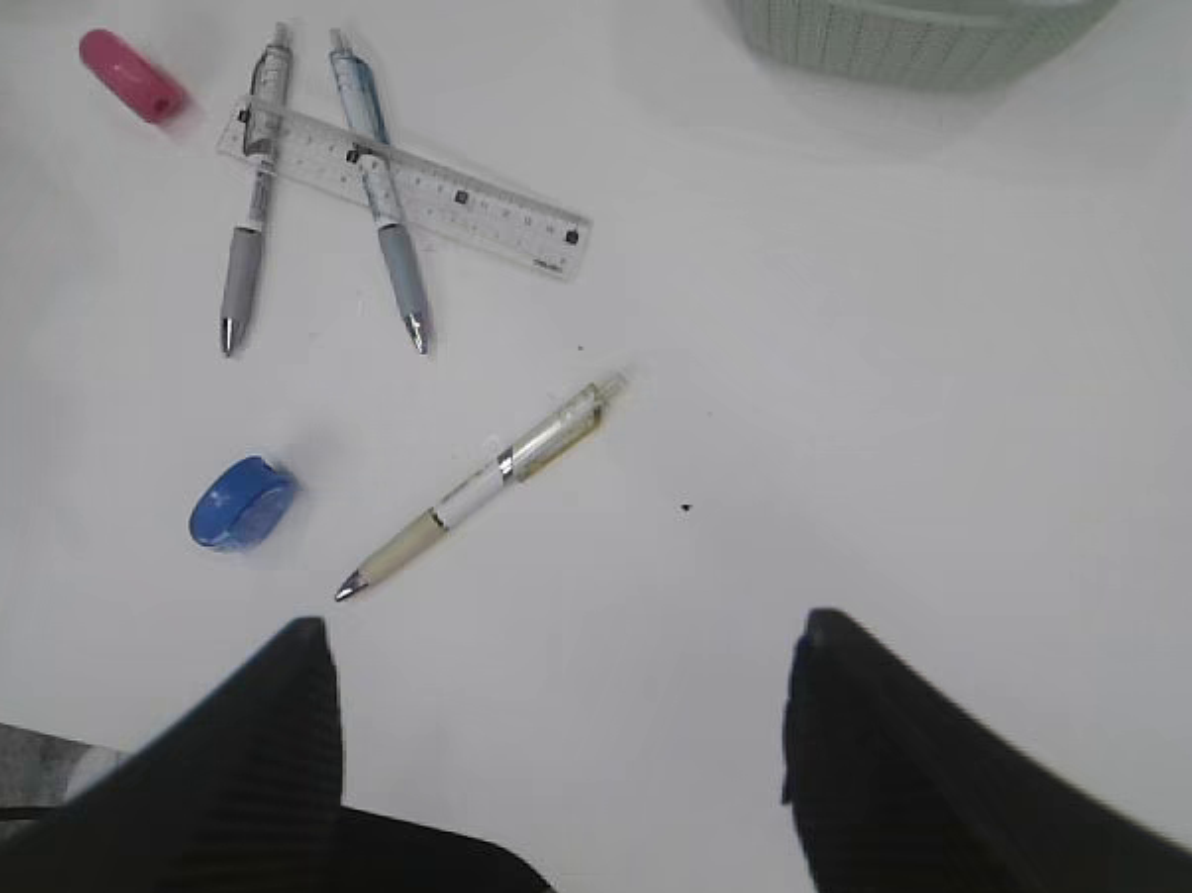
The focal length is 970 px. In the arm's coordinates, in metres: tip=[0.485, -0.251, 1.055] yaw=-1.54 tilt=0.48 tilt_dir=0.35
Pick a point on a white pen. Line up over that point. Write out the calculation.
White pen: at (555, 434)
Spot straight below the gripper: (656, 513)
Offset right in the picture ≈ -0.041 m
Offset up in the picture ≈ 0.032 m
Picture right, in the arm's axes = (cos(yaw), sin(yaw)) = (cos(-1.54), sin(-1.54)) = (0.031, -1.000)
Picture up, in the arm's axes = (-sin(yaw), cos(yaw)) = (1.000, 0.031)
Move = offset right × picture right + offset up × picture up = -0.041 × (0.031, -1.000) + 0.032 × (1.000, 0.031) = (0.031, 0.042) m
Target = tip + move = (0.485, -0.251) + (0.031, 0.042) = (0.516, -0.209) m
Length of the move = √(0.031² + 0.042²) = 0.052 m
Already lined up (within 0.02 m)? 0.052 ≥ 0.02, so no
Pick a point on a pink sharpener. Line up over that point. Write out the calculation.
Pink sharpener: at (155, 98)
Spot straight below the gripper: (656, 513)
Offset right in the picture ≈ -0.212 m
Offset up in the picture ≈ 0.179 m
Picture right, in the arm's axes = (cos(yaw), sin(yaw)) = (cos(-1.54), sin(-1.54)) = (0.031, -1.000)
Picture up, in the arm's axes = (-sin(yaw), cos(yaw)) = (1.000, 0.031)
Move = offset right × picture right + offset up × picture up = -0.212 × (0.031, -1.000) + 0.179 × (1.000, 0.031) = (0.172, 0.218) m
Target = tip + move = (0.485, -0.251) + (0.172, 0.218) = (0.657, -0.033) m
Length of the move = √(0.172² + 0.218²) = 0.278 m
Already lined up (within 0.02 m)? 0.278 ≥ 0.02, so no
